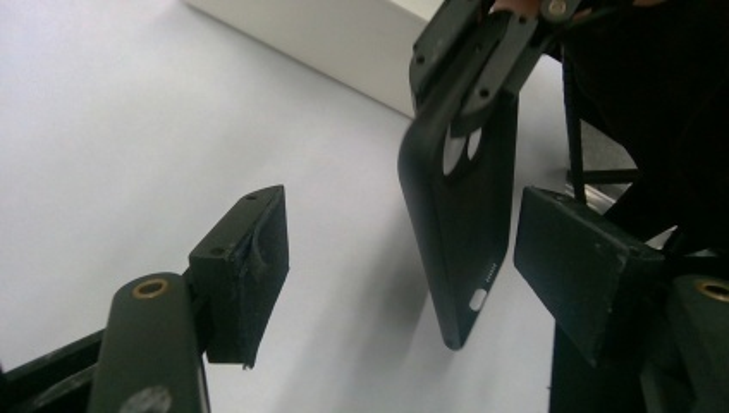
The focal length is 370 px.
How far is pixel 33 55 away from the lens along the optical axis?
26.1cm

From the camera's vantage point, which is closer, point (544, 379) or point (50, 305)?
point (50, 305)

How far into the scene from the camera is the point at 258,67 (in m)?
0.318

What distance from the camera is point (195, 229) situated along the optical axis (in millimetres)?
237

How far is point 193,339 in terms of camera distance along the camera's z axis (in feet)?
0.182

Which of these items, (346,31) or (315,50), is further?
(315,50)

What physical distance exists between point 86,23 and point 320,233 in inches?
9.69

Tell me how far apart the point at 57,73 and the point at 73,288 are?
0.161 metres

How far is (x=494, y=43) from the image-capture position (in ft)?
0.417

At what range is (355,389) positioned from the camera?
22.0cm

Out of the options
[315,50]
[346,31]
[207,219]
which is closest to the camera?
[207,219]

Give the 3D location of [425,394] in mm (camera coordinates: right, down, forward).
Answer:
(38, 117, 231)

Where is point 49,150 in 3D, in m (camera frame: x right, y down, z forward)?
(-0.199, -0.035, 0.233)

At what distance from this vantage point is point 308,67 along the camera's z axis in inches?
13.23

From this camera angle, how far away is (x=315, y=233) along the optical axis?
0.261 metres

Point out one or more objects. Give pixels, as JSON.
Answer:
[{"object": "case", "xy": [465, 233]}]

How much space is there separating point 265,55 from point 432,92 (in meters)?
0.245

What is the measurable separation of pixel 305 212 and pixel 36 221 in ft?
0.509
